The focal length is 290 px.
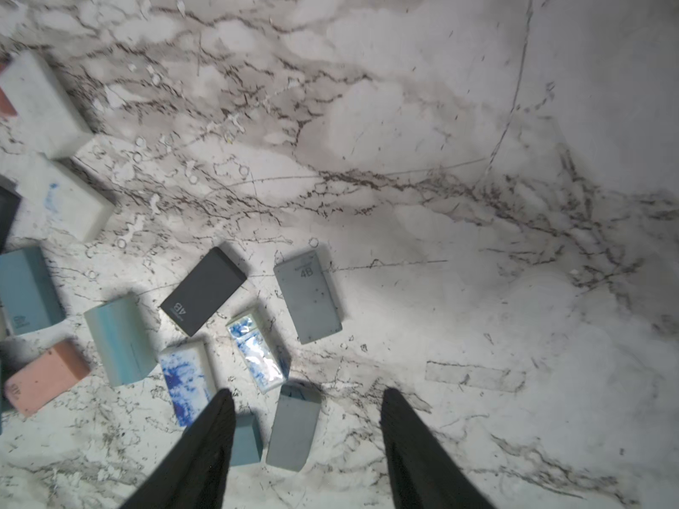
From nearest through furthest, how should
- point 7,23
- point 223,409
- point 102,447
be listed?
point 223,409, point 7,23, point 102,447

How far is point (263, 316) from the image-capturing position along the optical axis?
16.8 cm

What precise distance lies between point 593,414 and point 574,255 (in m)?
0.093

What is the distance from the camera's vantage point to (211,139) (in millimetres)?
149

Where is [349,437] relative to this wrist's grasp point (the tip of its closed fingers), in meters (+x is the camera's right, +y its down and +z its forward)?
(0.015, 0.058, 0.088)

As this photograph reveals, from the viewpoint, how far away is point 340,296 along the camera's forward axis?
0.169 metres

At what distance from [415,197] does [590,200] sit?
0.095 meters

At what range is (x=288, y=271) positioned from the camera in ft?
0.504

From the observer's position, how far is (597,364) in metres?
0.186

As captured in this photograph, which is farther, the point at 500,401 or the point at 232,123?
the point at 500,401

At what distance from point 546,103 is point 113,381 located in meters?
0.275

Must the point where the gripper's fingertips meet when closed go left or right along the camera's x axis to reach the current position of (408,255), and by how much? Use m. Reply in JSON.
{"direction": "right", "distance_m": 0.048}

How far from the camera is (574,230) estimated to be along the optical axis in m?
0.172

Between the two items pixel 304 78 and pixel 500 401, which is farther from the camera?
pixel 500 401

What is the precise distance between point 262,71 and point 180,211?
0.276 ft

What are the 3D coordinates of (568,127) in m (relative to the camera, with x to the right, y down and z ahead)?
(0.120, -0.063, 0.163)

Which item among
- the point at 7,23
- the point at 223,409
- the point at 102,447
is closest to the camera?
the point at 223,409

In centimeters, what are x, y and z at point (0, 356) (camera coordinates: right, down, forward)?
(-21.2, 6.0, 15.8)

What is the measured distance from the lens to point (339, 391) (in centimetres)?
17.8

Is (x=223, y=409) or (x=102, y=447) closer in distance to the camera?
(x=223, y=409)

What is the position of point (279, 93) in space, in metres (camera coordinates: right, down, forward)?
(-0.033, -0.081, 0.148)

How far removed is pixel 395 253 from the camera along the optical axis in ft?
0.548

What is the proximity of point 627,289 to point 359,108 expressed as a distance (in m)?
0.178

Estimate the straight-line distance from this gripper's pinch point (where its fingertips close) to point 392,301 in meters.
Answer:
0.088

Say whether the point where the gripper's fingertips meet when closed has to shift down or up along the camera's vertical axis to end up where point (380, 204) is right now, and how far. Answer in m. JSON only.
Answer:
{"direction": "up", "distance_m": 0.074}

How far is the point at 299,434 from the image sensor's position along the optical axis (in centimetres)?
17.3

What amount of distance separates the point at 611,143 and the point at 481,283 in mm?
95
